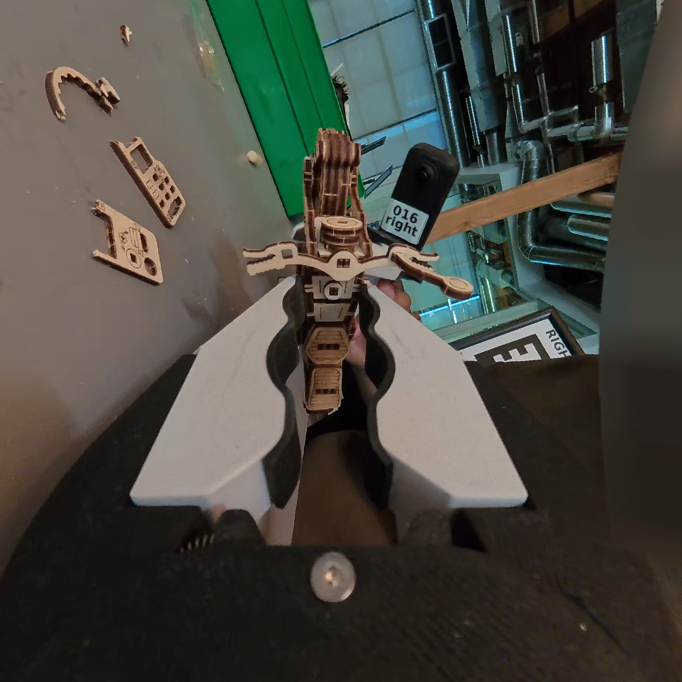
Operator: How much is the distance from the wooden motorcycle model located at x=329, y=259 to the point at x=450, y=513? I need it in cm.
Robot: 8.5
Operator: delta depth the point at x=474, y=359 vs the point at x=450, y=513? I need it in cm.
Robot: 82.2
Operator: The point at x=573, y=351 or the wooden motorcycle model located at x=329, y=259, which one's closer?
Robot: wooden motorcycle model located at x=329, y=259
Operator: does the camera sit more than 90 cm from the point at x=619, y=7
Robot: yes
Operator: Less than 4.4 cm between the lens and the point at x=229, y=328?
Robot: no
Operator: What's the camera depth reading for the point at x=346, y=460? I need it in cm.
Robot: 29.6
